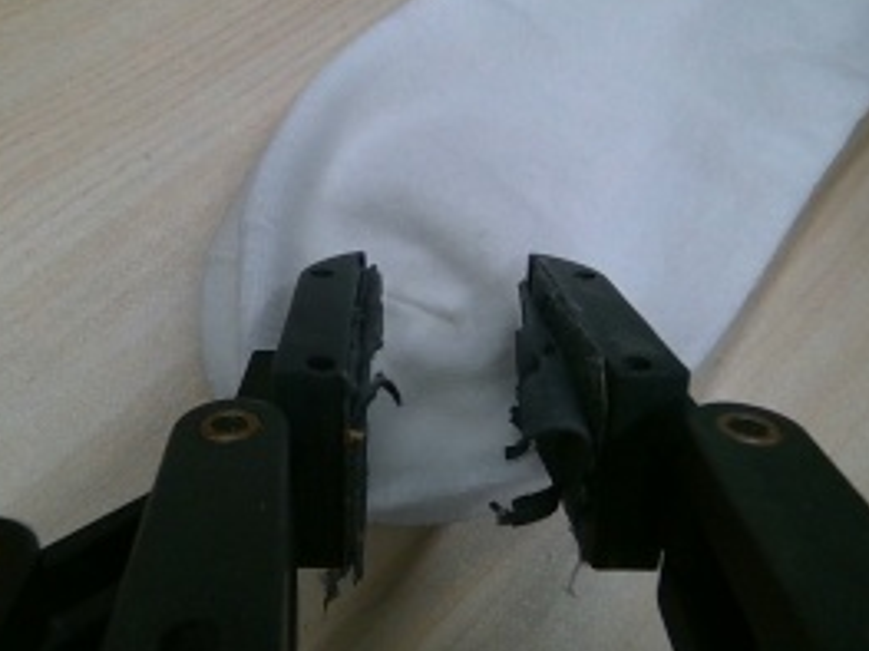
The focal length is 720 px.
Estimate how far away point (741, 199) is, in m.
0.126
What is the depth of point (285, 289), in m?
0.105
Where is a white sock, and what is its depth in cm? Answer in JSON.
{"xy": [599, 107], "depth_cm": 13.1}
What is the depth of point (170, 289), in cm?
12.0
